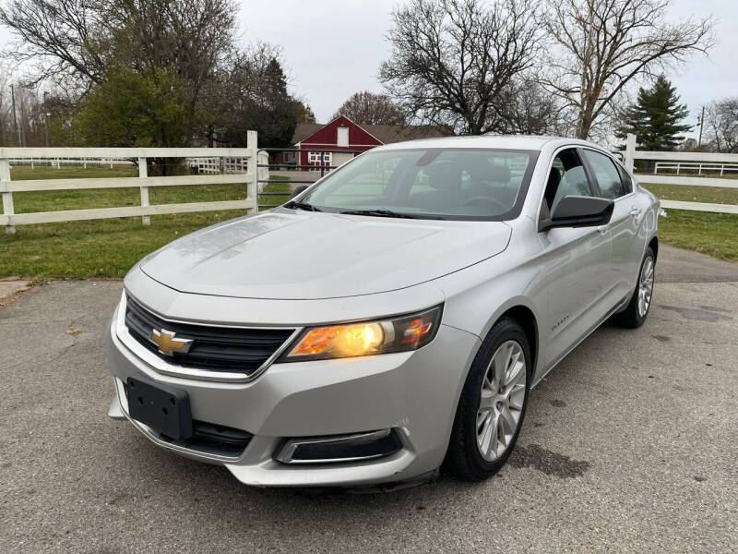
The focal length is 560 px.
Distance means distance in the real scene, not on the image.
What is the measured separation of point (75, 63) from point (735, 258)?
27955mm

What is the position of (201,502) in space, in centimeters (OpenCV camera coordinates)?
(-72, 96, 241)

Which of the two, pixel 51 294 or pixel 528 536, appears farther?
pixel 51 294

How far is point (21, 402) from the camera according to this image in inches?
132

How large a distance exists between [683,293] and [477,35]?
3473cm

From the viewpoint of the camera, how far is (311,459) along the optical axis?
209cm

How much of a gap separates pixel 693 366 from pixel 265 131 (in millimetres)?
38132

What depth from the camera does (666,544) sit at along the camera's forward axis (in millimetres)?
2166

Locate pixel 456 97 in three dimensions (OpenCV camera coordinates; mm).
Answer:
(5789, -11915, 37469)

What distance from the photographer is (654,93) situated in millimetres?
60656

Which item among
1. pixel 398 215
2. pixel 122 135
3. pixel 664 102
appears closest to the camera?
pixel 398 215

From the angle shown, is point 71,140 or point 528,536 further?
point 71,140

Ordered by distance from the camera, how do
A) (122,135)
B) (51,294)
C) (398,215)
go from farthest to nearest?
(122,135) > (51,294) > (398,215)

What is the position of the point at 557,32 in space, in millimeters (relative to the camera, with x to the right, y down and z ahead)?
(10898, -14096, 32594)

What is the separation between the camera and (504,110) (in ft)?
118

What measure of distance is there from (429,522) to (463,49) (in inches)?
1533

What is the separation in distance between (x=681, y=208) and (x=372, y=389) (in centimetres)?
1237

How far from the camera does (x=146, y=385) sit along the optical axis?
2.22m

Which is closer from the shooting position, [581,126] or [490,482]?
[490,482]

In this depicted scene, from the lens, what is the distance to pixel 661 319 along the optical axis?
5.27 metres

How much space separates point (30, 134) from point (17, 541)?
272 ft

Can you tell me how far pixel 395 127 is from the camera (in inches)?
1719

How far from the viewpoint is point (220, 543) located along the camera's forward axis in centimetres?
216
